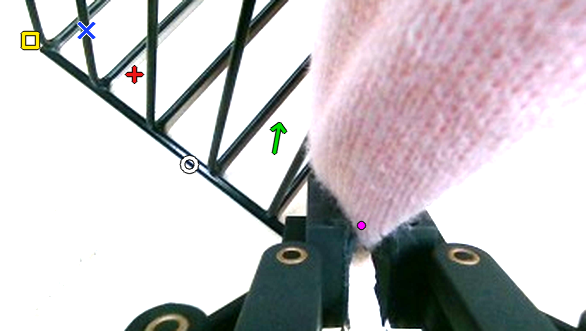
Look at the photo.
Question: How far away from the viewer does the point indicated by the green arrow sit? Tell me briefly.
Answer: The depth is 0.172 m.

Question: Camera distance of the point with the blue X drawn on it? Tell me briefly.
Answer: The depth is 0.157 m.

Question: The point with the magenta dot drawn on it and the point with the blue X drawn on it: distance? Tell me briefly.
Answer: They're about 0.140 m apart.

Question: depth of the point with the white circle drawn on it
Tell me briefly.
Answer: The depth is 0.165 m.

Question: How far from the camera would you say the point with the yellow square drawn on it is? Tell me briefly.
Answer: About 0.183 m.

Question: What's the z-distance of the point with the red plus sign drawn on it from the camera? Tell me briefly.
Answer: 0.178 m or so.

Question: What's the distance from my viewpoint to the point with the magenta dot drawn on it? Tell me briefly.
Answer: Roughly 0.084 m.

